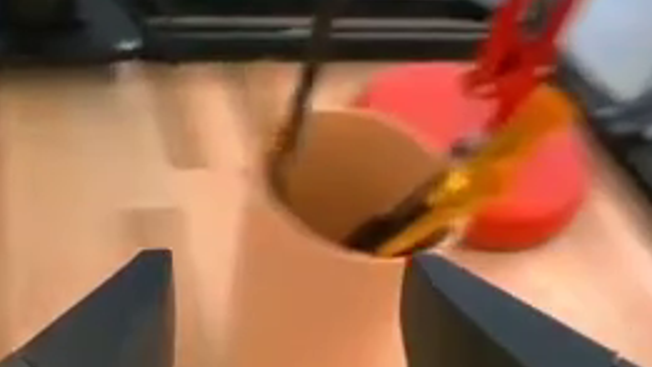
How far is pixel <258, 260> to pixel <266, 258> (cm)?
approx. 0.6 centimeters

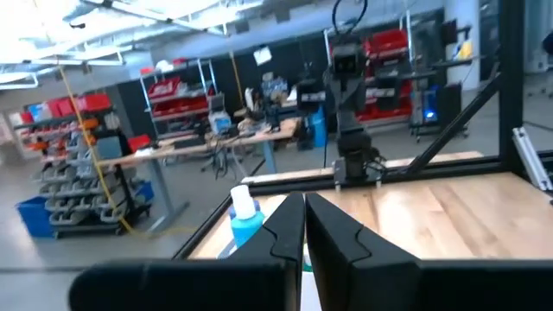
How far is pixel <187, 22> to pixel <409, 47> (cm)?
approx. 356.8 centimeters

